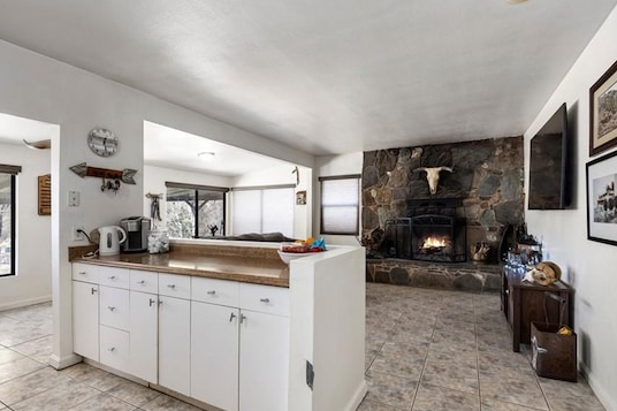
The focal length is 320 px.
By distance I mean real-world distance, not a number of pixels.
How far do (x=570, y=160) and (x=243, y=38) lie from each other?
2.64 meters

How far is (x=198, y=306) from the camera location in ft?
5.91

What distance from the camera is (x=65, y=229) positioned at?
8.02ft

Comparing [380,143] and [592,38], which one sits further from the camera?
[380,143]

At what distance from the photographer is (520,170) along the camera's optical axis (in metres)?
5.06

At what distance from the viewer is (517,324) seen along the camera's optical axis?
2.62 metres

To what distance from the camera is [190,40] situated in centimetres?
224

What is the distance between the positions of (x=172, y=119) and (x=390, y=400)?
3.27 meters

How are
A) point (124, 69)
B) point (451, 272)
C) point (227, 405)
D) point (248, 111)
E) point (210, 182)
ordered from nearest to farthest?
point (227, 405), point (124, 69), point (248, 111), point (451, 272), point (210, 182)

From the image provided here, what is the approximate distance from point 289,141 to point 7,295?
428 centimetres

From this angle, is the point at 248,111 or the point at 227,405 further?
the point at 248,111

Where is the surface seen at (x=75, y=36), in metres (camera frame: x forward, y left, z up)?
(2.17, 1.57, 1.13)

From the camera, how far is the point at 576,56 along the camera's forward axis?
8.11 feet

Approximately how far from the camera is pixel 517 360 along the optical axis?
2.49 m

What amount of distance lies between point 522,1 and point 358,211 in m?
4.80

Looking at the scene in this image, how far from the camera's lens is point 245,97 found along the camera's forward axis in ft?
10.8

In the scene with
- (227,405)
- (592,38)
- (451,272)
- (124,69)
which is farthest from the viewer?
(451,272)

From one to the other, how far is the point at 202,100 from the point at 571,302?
3.77m

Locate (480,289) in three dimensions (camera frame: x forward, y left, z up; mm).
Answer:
(4689, -2558, -1258)

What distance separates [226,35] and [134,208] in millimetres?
1800

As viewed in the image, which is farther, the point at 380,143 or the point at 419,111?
the point at 380,143

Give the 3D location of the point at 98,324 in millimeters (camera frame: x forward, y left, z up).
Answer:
(2284, 1547, -875)

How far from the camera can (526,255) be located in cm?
327
